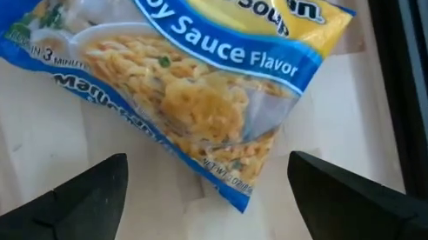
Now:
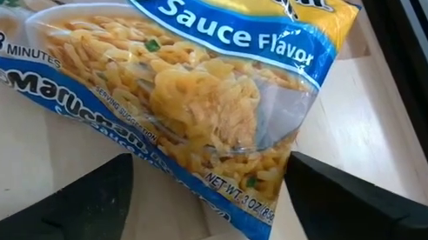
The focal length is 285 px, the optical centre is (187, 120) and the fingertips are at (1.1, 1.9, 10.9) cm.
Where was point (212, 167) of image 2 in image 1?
[206, 154]
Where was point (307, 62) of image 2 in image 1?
[291, 73]
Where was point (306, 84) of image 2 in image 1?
[288, 91]
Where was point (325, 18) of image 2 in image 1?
[315, 32]
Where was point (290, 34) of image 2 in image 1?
[278, 50]
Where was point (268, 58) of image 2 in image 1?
[257, 72]
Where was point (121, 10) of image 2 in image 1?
[141, 30]
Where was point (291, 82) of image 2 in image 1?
[276, 90]
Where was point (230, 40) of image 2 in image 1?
[228, 56]
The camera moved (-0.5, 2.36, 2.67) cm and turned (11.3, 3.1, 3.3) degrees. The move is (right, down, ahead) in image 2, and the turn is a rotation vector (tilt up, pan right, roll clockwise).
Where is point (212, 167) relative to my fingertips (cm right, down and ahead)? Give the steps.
Same point in image 1: (206, 154)
Lens distortion: small
Corrected for the turn = (206, 154) rotated by (-11.3, -3.1, -3.3) degrees = (195, 212)
Disparity in y = 212 - 167 = 45 px
Pixels from centre = 212 - 120 = 92 px
Depth = (focal length × move down - pixels from centre × move ahead) / disparity = (285 × 2.36 - 92 × 2.67) / 45 = (672.6 - 245.64) / 45 = 426.96 / 45 = 9.5 cm
Right of the camera = (x - centre x) × depth / focal length = (212 - 187) × 9.5 / 285 = 0.8 cm
Down from the camera = (y - centre y) × depth / focal length = (167 - 120) × 9.5 / 285 = 1.6 cm
From the fingertips = (right, down, depth) - fingertips = (0.8, 1.6, 9.5) - (1.1, 1.9, 10.9) = (-0.3, -0.3, -1.4) cm
Would closing now pinch that exact spot? yes
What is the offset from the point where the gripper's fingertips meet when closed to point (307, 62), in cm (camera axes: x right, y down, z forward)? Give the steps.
Same point in image 1: (291, 73)
Lens distortion: small
Corrected for the turn = (291, 73) rotated by (-11.3, -3.1, -3.3) degrees = (271, 125)
Disparity in y = 125 - 62 = 63 px
Pixels from centre = 125 - 120 = 5 px
Depth = (focal length × move down - pixels from centre × move ahead) / disparity = (285 × 2.36 - 5 × 2.67) / 63 = (672.6 - 13.35) / 63 = 659.25 / 63 = 10.5 cm
Right of the camera = (x - centre x) × depth / focal length = (307 - 187) × 10.5 / 285 = 4.4 cm
Down from the camera = (y - centre y) × depth / focal length = (62 - 120) × 10.5 / 285 = -2.1 cm
From the fingertips = (right, down, depth) - fingertips = (4.4, -2.1, 10.5) - (1.1, 1.9, 10.9) = (3.3, -4.0, -0.4) cm
Would closing now pinch that exact spot? no
